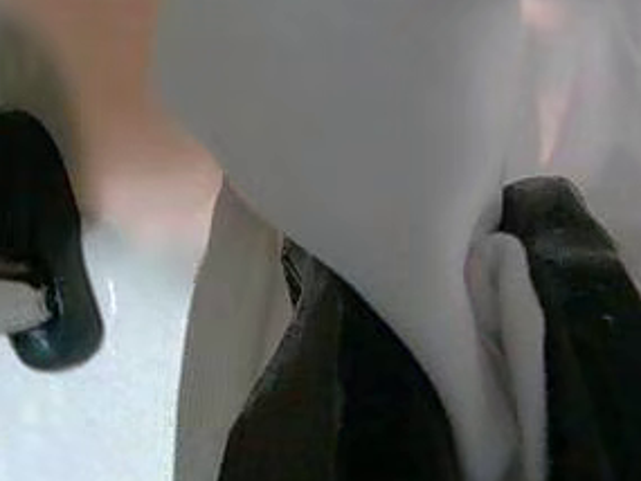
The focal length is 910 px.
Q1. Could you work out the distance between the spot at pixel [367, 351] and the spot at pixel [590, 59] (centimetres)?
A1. 6.4 cm

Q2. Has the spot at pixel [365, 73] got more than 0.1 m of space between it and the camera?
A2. no

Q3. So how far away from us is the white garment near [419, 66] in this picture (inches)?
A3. 3.3 in

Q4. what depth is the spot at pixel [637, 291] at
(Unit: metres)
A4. 0.068 m

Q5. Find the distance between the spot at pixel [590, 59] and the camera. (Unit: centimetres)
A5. 11.2 cm

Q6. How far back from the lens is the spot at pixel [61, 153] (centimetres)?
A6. 65.2 cm

